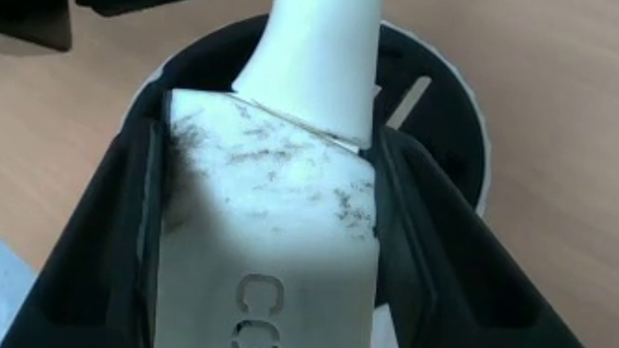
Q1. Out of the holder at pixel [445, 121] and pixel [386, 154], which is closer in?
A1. Pixel [386, 154].

